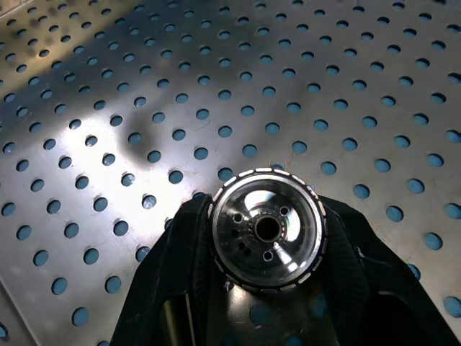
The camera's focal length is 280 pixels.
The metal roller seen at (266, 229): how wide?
Approx. 3.4 cm
